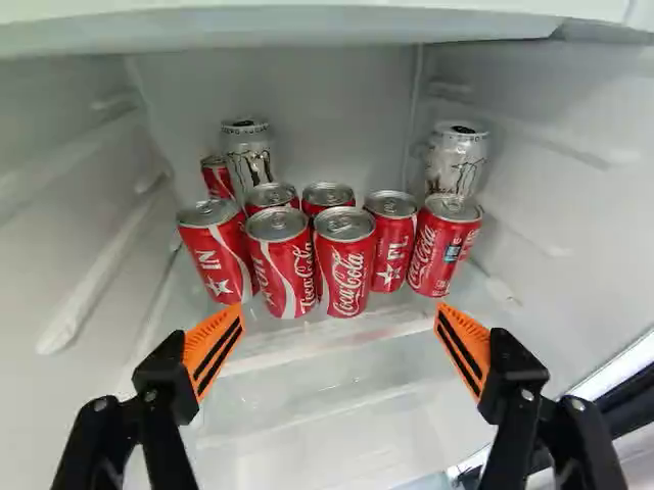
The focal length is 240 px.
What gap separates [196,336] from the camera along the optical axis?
0.443 feet

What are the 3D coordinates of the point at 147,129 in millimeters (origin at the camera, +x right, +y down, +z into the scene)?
(-235, -156, 297)

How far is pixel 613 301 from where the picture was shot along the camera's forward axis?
186 millimetres

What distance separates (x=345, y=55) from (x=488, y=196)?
0.259m

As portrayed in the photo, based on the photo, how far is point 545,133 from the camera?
0.212 meters

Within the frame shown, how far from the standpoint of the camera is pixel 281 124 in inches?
13.67

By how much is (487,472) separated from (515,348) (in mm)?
62

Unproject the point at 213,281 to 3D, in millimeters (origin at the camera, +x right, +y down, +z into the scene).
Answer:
(-123, 26, 239)

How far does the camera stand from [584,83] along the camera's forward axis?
0.579 ft

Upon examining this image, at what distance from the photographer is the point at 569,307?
0.220 metres

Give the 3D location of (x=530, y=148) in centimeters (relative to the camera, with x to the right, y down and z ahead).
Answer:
(18.2, -10.0, 22.8)

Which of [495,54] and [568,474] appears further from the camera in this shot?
[495,54]

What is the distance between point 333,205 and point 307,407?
298 mm

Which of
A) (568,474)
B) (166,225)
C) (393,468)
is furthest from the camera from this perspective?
(393,468)

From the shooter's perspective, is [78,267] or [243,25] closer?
[243,25]

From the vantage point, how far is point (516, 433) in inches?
3.51

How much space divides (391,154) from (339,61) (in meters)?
0.155

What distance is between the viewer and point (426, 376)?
0.378 m

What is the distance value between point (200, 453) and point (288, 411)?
0.406 feet

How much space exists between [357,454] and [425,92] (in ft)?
2.059

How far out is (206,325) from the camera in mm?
147

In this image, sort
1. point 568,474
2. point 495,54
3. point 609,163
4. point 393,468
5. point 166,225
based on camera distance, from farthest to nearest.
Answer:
point 393,468 → point 166,225 → point 495,54 → point 609,163 → point 568,474

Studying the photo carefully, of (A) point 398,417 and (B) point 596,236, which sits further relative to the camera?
(A) point 398,417
